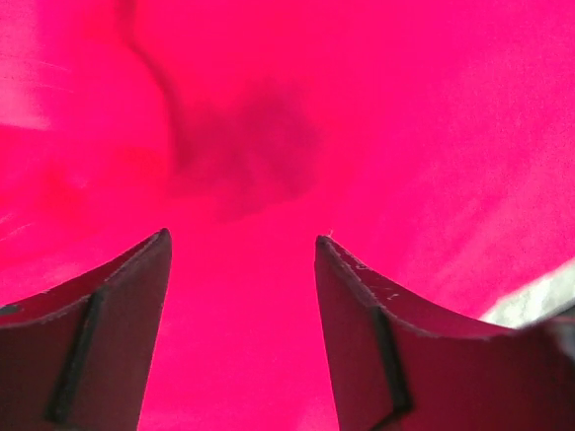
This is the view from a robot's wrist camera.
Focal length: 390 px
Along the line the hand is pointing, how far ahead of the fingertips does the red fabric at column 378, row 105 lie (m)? ~0.079 m.
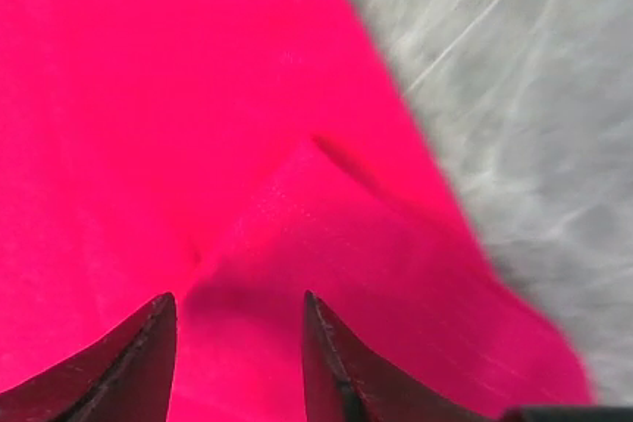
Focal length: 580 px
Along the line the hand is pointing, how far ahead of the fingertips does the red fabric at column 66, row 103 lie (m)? ~0.051 m.
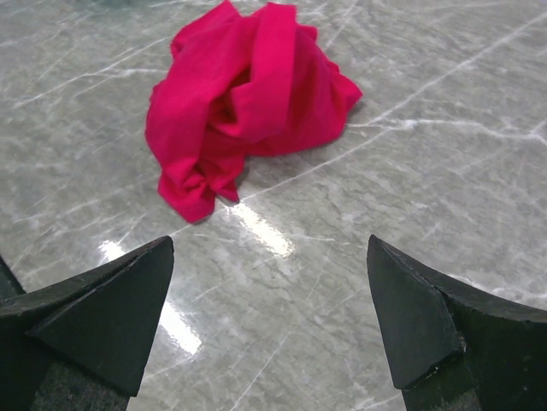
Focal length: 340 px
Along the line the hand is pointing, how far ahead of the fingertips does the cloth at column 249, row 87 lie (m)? ~0.193 m.
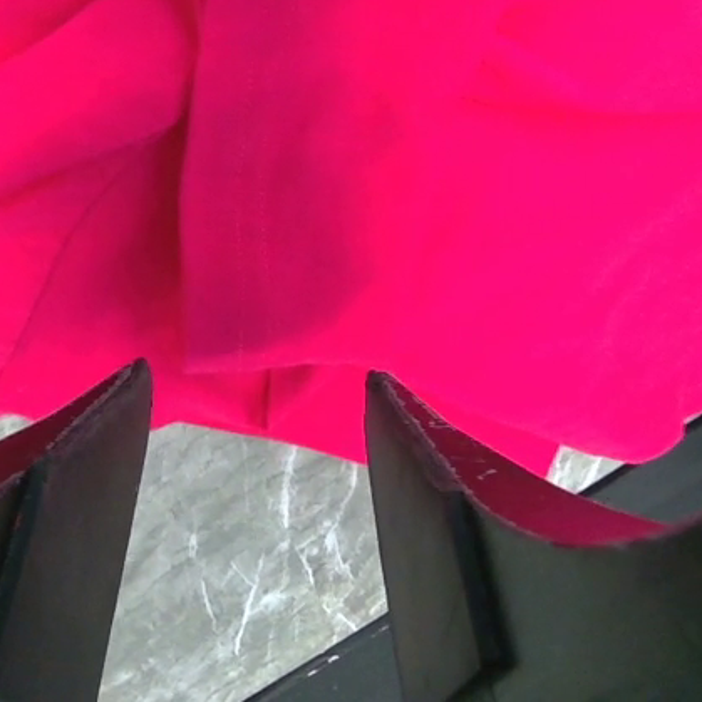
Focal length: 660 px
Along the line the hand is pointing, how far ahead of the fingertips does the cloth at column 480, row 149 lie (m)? ~0.089 m.
